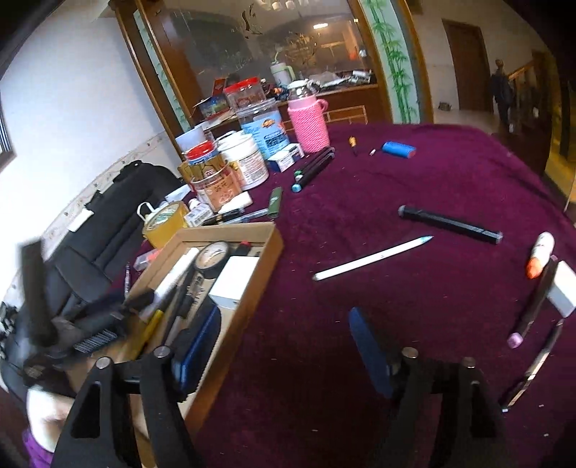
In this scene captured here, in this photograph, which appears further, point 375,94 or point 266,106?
point 375,94

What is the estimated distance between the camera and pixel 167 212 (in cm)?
43.6

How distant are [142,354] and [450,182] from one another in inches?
20.68

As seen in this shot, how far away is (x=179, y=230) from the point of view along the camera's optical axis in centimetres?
35.5

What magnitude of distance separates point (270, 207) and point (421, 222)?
0.232m

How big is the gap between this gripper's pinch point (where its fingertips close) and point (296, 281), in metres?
0.117

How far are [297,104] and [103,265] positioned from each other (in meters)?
1.169

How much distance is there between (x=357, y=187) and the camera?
345 mm

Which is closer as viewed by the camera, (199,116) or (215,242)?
(215,242)

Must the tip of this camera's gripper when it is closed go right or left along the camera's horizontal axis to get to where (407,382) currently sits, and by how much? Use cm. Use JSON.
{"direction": "right", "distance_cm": 4.1}

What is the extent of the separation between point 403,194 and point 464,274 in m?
0.164

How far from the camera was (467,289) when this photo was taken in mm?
162

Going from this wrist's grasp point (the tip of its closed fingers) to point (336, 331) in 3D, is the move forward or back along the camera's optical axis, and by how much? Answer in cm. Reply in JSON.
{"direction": "forward", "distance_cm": 5.8}

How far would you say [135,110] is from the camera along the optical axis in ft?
3.971

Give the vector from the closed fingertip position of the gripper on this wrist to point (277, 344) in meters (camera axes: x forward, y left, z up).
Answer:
(0.066, 0.007, -0.055)

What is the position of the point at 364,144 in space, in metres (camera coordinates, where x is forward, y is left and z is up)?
(0.468, -0.192, 0.249)

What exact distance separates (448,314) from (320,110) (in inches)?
19.08

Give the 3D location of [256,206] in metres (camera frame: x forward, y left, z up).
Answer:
(0.401, 0.052, 0.077)

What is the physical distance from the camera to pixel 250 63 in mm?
1039

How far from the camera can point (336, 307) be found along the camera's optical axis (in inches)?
8.09

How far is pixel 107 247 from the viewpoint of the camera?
92.5 cm

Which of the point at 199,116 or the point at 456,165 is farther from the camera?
the point at 199,116

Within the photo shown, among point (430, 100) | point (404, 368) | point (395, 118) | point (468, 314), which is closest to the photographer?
point (404, 368)

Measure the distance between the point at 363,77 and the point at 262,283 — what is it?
3.938 ft

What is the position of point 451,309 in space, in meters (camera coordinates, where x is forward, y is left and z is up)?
(0.157, -0.156, -0.057)

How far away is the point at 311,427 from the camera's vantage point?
130 mm

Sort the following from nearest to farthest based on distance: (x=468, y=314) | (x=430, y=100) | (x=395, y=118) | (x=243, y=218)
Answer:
(x=468, y=314) < (x=243, y=218) < (x=430, y=100) < (x=395, y=118)
